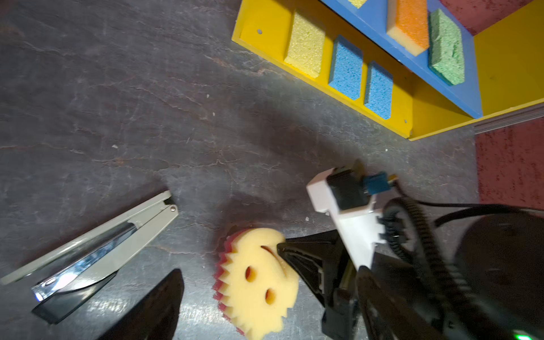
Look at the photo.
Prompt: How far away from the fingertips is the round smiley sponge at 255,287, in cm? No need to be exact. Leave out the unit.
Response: 13

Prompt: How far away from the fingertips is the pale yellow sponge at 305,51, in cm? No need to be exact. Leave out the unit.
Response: 39

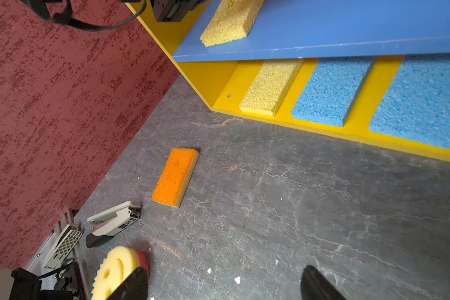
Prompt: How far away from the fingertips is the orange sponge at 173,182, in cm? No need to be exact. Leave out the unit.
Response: 33

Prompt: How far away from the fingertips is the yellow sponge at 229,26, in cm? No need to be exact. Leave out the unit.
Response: 28

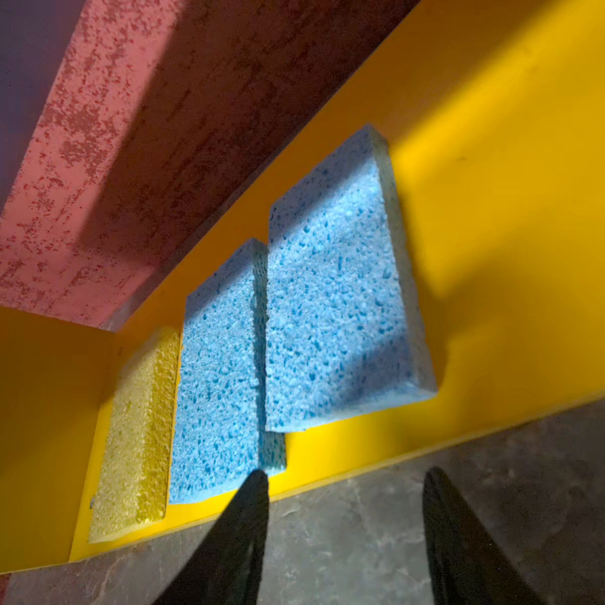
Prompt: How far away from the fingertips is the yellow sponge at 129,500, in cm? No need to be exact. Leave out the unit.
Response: 18

